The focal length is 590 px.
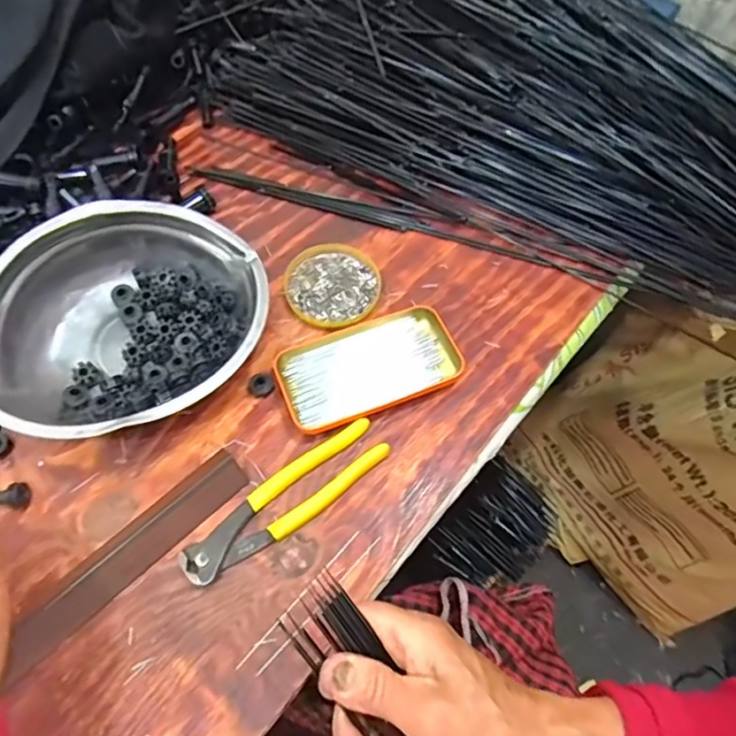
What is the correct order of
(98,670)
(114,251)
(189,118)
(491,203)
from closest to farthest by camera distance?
(98,670) < (114,251) < (491,203) < (189,118)

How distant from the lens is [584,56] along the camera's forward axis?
23.18 inches

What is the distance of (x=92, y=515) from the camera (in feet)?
1.398

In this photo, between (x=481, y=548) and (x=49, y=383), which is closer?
(x=49, y=383)

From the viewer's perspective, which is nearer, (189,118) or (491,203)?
(491,203)

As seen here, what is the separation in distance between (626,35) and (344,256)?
36.6cm

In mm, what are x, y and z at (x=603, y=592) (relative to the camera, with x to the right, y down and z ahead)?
(466, 443, 1159)

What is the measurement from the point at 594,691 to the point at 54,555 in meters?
0.359

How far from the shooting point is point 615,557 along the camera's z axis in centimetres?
107.9

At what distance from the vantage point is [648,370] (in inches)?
40.51

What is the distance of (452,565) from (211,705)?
2.367 feet

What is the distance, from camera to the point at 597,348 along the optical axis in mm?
1094

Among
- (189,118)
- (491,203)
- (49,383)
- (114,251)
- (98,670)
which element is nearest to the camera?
(98,670)

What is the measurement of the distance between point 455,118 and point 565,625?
973mm

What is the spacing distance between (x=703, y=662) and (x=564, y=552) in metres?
0.323

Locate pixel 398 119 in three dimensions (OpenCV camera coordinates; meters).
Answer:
(0.031, -0.250, 0.591)

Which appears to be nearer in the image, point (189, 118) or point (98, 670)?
point (98, 670)

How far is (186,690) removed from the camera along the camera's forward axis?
375 mm

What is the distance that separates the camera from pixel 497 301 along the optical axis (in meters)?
0.530

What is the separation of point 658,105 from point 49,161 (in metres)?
0.598

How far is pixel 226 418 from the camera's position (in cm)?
46.6

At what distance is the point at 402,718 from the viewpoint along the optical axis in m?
0.299

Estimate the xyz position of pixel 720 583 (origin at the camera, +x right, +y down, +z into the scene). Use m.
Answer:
(0.567, 0.347, 0.944)
